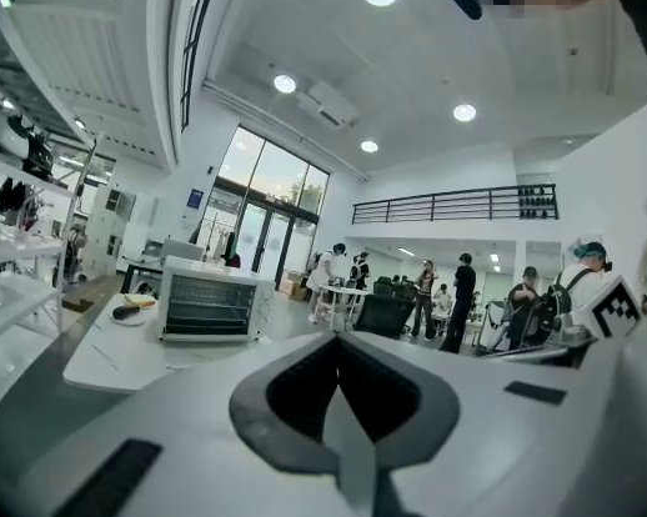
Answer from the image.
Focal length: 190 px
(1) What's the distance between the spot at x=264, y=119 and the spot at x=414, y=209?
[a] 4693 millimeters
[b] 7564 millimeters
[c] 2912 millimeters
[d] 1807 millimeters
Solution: [a] 4693 millimeters
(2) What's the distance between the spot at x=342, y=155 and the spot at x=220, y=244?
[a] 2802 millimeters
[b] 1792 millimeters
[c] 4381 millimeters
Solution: [c] 4381 millimeters
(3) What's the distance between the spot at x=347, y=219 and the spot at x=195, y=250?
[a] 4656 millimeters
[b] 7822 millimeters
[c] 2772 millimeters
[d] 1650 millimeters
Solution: [a] 4656 millimeters
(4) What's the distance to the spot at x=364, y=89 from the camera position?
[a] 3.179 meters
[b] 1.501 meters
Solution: [a] 3.179 meters
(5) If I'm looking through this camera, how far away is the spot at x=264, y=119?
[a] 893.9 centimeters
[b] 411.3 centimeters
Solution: [b] 411.3 centimeters
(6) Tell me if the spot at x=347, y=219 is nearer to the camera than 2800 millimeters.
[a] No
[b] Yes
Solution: [a] No
